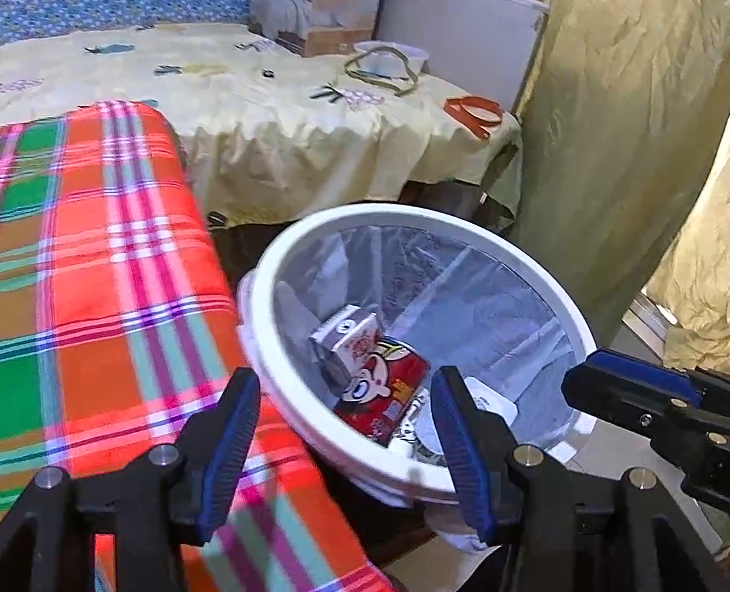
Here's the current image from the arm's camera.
In this image, the depth of the point at (612, 541) is roughly 6.0 centimetres.
In this image, the depth of the point at (64, 83) is roughly 61.5 centimetres.
In this image, the depth of the point at (530, 359) is roughly 31.6 centimetres.
